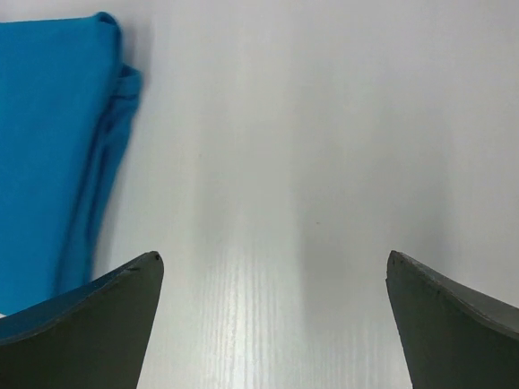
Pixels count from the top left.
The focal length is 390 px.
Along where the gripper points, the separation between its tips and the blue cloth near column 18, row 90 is eighteen centimetres.
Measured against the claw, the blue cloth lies left.
